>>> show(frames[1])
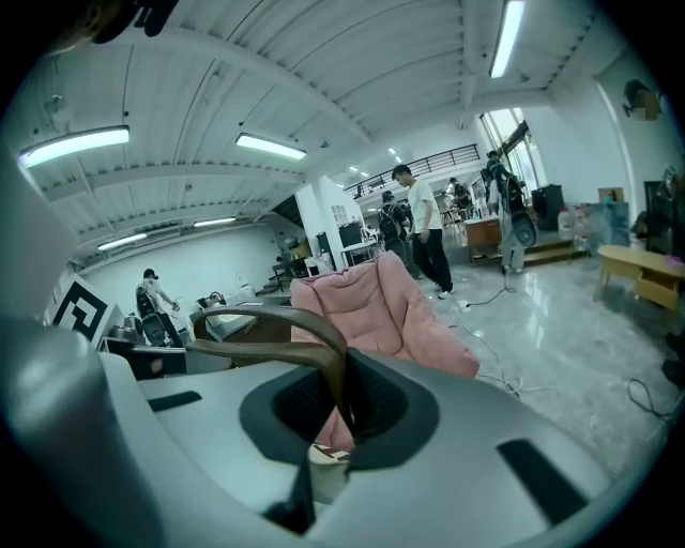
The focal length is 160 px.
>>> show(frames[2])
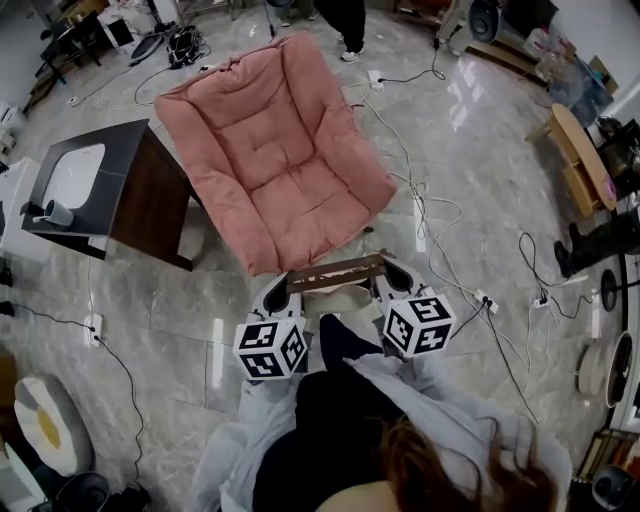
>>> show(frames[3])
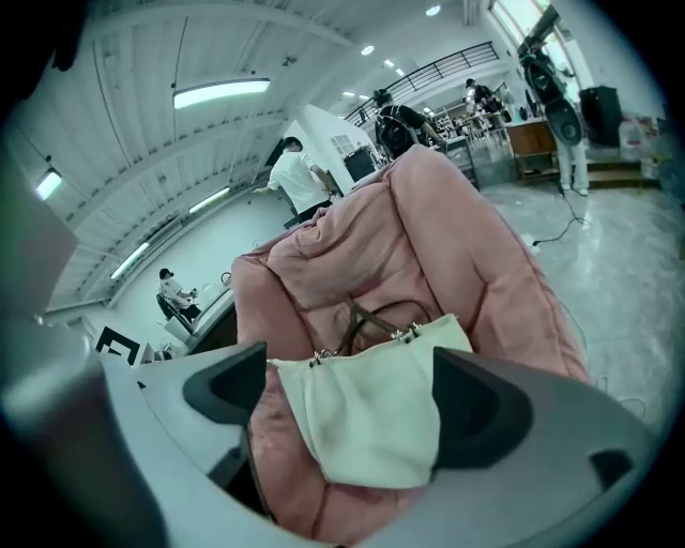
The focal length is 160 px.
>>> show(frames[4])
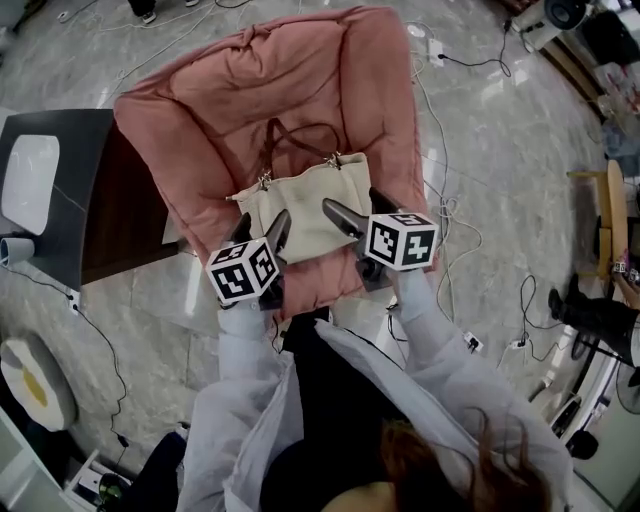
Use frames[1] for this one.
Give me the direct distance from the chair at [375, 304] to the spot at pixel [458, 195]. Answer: 4.33 metres
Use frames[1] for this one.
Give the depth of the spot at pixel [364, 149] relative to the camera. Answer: 2.71 metres
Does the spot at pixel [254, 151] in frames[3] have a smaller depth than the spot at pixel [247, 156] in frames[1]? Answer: no
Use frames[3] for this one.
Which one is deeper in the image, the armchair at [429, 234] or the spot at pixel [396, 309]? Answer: the spot at pixel [396, 309]
